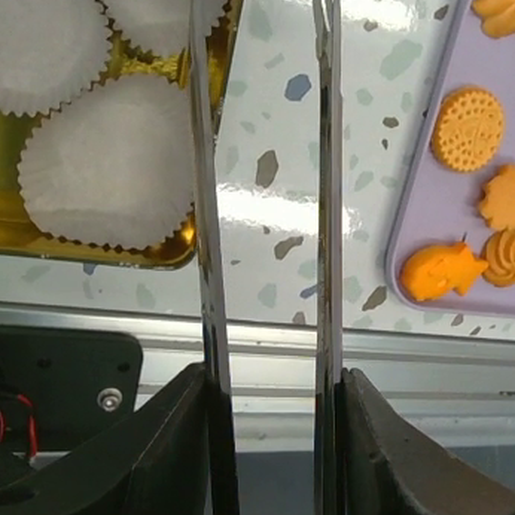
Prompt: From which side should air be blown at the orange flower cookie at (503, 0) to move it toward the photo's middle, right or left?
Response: right

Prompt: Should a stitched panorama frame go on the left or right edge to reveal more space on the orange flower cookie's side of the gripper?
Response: right

